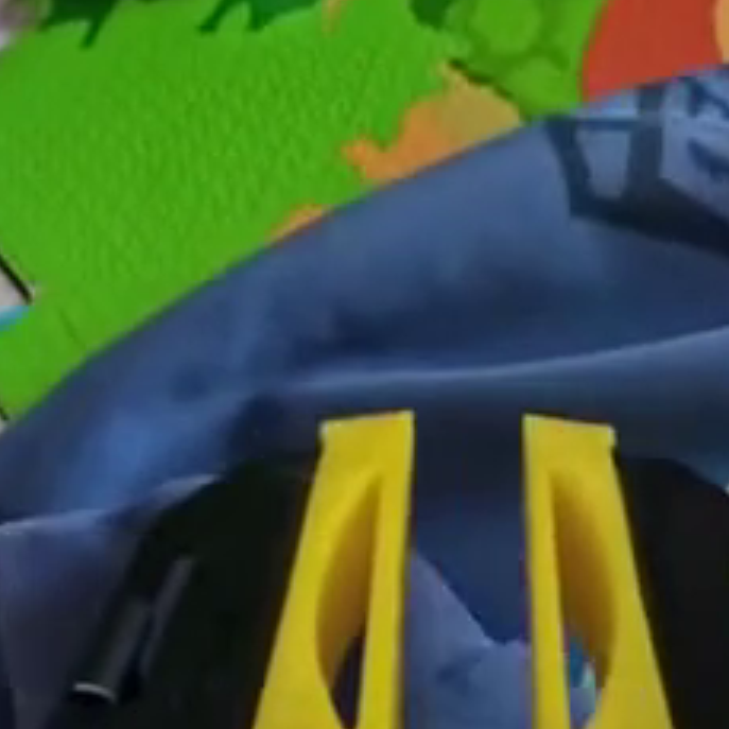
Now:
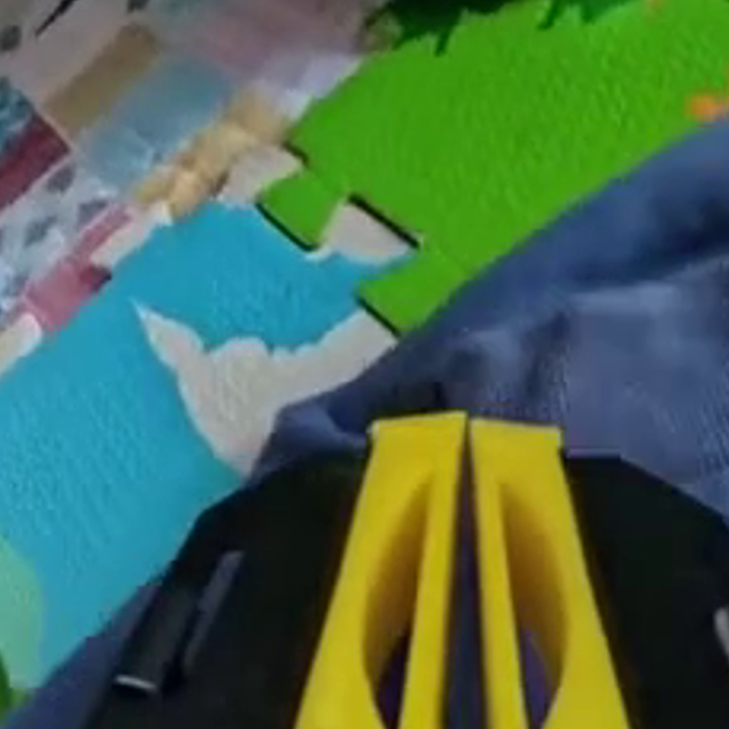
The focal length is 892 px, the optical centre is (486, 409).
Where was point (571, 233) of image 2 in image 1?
[194, 324]
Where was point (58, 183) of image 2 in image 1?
out of view
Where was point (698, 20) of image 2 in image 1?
[378, 45]
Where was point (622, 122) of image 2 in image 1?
[272, 169]
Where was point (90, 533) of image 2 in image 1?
out of view
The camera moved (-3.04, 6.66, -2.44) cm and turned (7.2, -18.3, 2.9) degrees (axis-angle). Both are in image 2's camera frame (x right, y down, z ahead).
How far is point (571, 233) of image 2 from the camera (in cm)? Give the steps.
Match in image 1: (194, 324)
Lens distortion: too large to triangulate
Depth by eye ~ 27.0 cm
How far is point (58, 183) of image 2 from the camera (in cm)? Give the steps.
Match in image 1: out of view, so can't triangulate
Depth by eye ~ 43.6 cm
